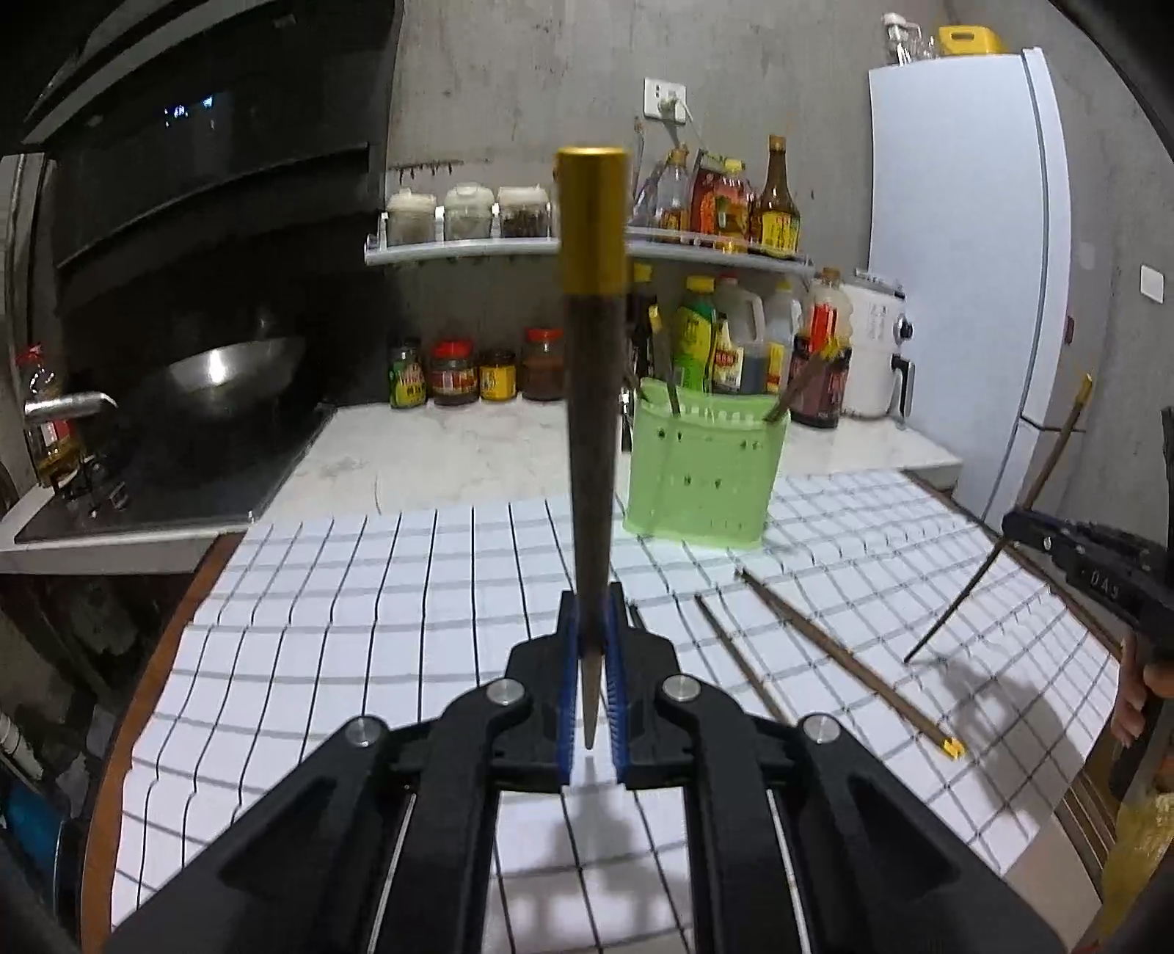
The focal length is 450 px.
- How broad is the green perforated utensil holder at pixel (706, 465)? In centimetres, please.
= 13
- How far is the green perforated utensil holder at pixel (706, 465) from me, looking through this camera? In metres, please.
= 0.39
